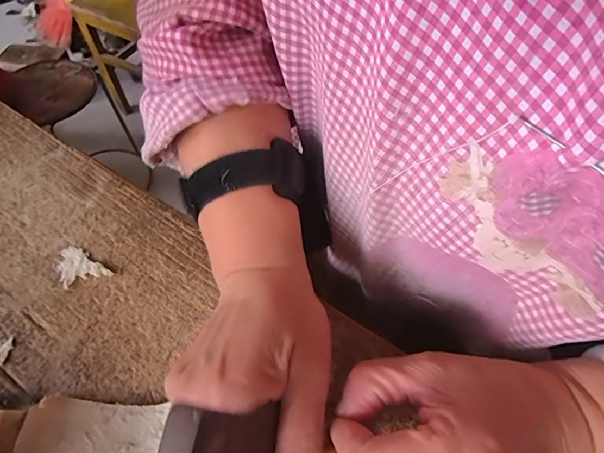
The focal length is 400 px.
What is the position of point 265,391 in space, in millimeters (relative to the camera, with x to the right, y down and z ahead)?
(-15, 70, 170)

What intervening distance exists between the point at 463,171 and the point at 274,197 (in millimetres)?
100

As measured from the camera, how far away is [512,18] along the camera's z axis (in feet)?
0.405

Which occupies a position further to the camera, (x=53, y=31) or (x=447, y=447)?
(x=53, y=31)

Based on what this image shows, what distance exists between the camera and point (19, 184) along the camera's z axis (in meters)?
0.337

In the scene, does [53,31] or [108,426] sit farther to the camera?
[53,31]

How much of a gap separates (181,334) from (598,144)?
24.3 centimetres

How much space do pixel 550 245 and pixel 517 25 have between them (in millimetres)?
81

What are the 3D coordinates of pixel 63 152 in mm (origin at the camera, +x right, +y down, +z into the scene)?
(-213, -66, 359)

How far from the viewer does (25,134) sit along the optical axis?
0.370 meters

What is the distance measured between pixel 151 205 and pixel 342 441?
233 millimetres

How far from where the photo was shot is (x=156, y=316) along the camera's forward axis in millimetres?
273

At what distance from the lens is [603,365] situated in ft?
0.605

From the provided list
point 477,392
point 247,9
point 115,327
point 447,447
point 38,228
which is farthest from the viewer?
point 38,228

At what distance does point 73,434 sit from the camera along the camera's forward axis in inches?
8.97

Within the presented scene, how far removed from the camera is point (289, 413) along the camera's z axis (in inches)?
6.92

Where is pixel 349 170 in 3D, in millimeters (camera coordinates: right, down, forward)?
(26, -31, 221)

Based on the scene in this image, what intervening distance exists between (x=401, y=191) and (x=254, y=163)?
0.081 m

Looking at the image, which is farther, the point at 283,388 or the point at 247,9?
the point at 247,9

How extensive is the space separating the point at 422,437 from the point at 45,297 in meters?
0.259

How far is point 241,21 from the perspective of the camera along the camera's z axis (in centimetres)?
20.2

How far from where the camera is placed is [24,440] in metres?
0.224

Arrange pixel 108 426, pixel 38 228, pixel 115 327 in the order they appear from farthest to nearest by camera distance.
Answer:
pixel 38 228, pixel 115 327, pixel 108 426
